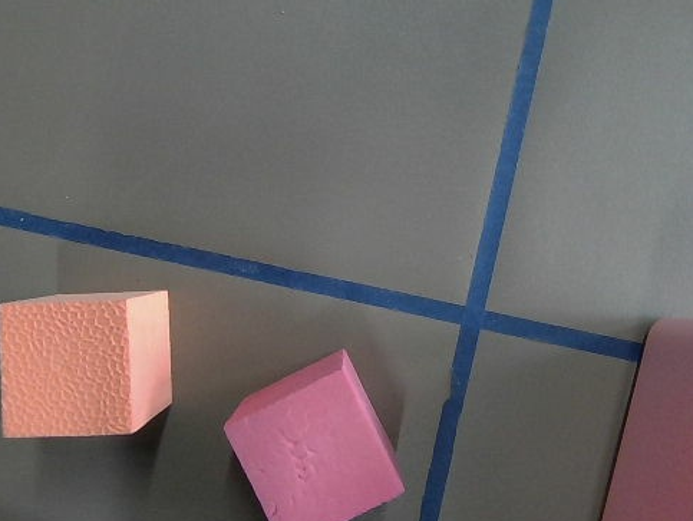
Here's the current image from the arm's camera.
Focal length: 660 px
camera depth of point (492, 389) (centimeters): 34.8
camera depth of point (449, 88) (centimeters): 34.3
camera depth of point (6, 343) (centimeters): 29.0
